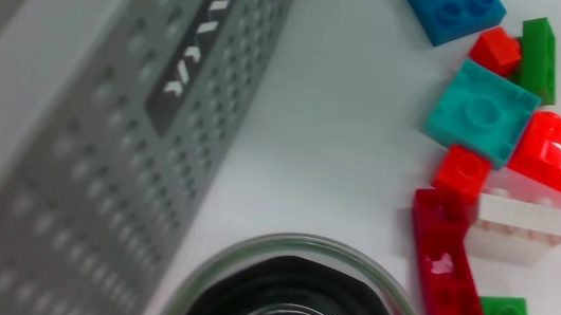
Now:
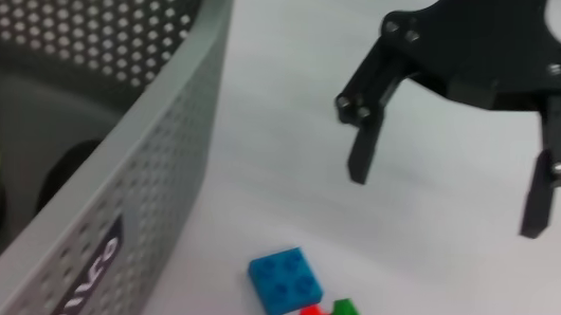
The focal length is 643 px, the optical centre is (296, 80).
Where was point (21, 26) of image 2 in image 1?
out of view
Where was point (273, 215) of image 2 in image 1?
out of view
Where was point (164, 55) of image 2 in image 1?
out of view
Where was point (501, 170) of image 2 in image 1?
out of view
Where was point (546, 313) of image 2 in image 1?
out of view
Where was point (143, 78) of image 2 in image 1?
out of view
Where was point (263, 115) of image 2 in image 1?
out of view
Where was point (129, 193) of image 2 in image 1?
out of view
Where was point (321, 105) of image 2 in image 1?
out of view
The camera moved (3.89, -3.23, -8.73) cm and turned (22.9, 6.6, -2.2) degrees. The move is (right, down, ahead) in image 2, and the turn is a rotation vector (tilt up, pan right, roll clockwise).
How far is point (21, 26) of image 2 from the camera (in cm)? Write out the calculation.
In image 1: out of view, so can't triangulate
Depth by eye: about 40.6 cm
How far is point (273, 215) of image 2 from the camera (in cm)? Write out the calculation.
In image 1: out of view, so can't triangulate
Depth by eye: about 38.8 cm
